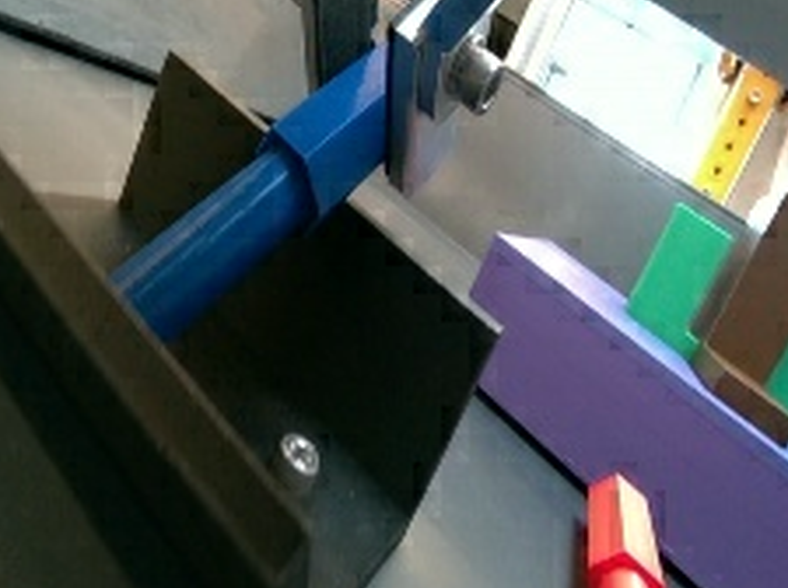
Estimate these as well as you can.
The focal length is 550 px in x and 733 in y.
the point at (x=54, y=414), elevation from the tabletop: 0 inches
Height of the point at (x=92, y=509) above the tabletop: 0 inches
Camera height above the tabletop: 3 inches
